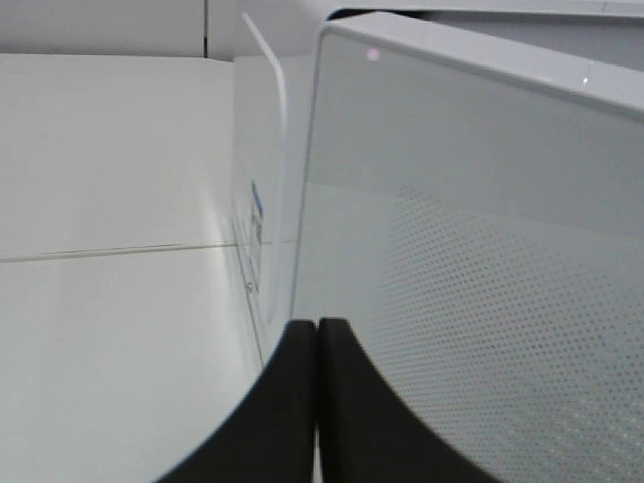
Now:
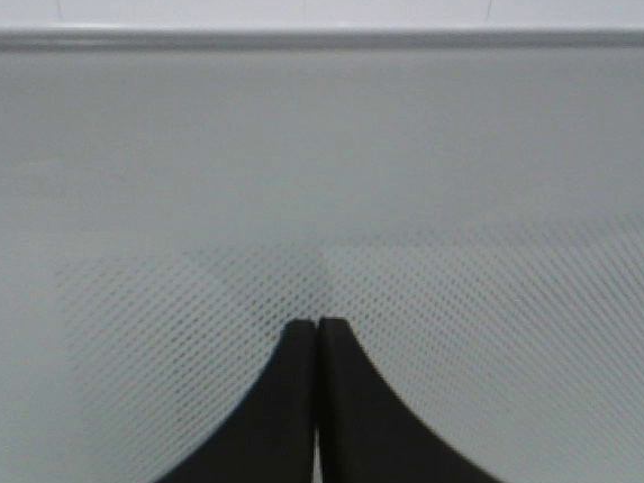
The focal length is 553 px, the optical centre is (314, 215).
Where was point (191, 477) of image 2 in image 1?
on the gripper
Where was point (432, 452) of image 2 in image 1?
on the gripper
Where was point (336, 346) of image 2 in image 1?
on the gripper
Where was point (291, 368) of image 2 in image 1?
on the gripper
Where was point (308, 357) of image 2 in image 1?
on the gripper
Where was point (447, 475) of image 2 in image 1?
on the gripper
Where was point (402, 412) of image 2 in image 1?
on the gripper
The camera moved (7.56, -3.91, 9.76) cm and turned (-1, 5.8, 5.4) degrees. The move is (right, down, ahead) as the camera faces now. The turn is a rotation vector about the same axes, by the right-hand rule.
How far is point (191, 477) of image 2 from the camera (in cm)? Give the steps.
Match in image 1: it moves with the camera, so can't triangulate
Depth by eye ≈ 6.4 cm
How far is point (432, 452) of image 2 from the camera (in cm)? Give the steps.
Match in image 1: it moves with the camera, so can't triangulate
Depth by eye ≈ 7.1 cm
